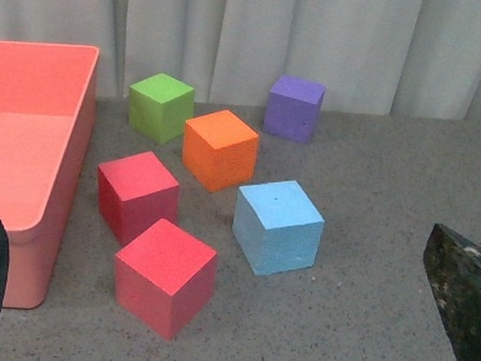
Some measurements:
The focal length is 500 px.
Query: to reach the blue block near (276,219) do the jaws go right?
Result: Yes
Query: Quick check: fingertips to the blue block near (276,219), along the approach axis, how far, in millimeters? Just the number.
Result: 271
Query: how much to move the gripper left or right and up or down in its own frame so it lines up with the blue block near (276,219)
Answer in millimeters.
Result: right by 88 and down by 207
